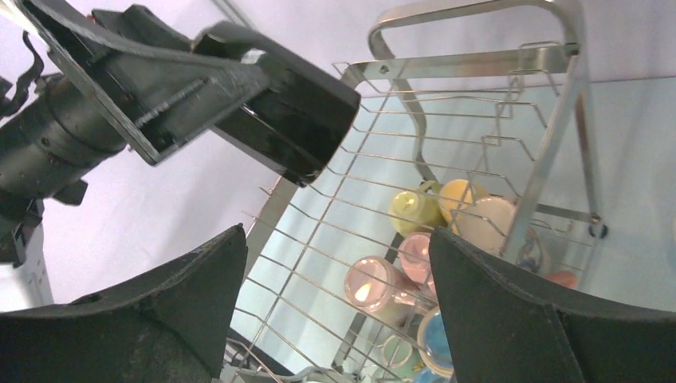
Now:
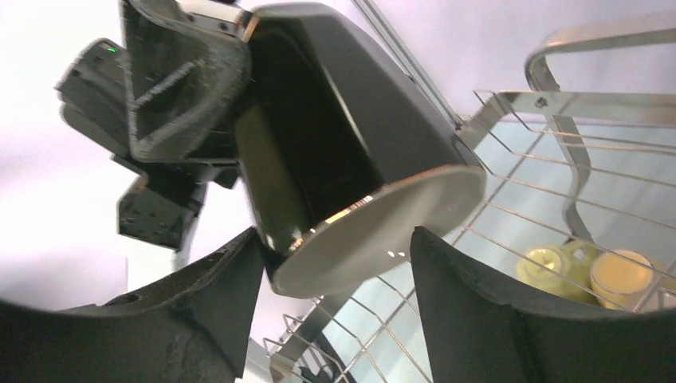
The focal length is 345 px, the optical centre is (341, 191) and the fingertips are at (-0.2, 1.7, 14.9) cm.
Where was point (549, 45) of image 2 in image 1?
[382, 22]
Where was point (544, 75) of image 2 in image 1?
[382, 47]
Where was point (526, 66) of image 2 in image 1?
[368, 41]
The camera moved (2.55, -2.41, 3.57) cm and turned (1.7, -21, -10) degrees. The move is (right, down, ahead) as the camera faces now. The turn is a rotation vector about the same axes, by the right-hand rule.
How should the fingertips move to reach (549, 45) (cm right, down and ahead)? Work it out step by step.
Same point in image 1: (382, 22)
Lens distortion: small
Without the rotation = (382, 22) rotated by (-1.7, 21, 10) degrees = (554, 35)
Disparity in y = 35 - 45 = -10 px
Pixels from centre = 35 - 191 = -156 px
Depth = (focal length × move down - pixels from centre × move ahead) / disparity = (345 × (-2.41) - (-156) × 3.57) / (-10) = (-831.45 - (-556.92)) / (-10) = -274.53 / (-10) = 27.5 cm
Right of the camera ≈ 16.9 cm
Down from the camera ≈ -11.7 cm
Offset = (right, down, depth) - fingertips = (16.9, -11.7, 27.5) - (-0.2, 1.7, 14.9) = (17.1, -13.4, 12.6) cm
Between the fingers? no
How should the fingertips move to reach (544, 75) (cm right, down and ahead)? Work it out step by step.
Same point in image 1: (382, 47)
Lens distortion: small
Without the rotation = (382, 47) rotated by (-1.7, 21, 10) degrees = (549, 63)
Disparity in y = 63 - 75 = -12 px
Pixels from centre = 63 - 191 = -128 px
Depth = (focal length × move down - pixels from centre × move ahead) / disparity = (345 × (-2.41) - (-128) × 3.57) / (-12) = (-831.45 - (-456.96)) / (-12) = -374.49 / (-12) = 31.2 cm
Right of the camera ≈ 18.6 cm
Down from the camera ≈ -10.6 cm
Offset = (right, down, depth) - fingertips = (18.6, -10.6, 31.2) - (-0.2, 1.7, 14.9) = (18.8, -12.3, 16.3) cm
Between the fingers? no
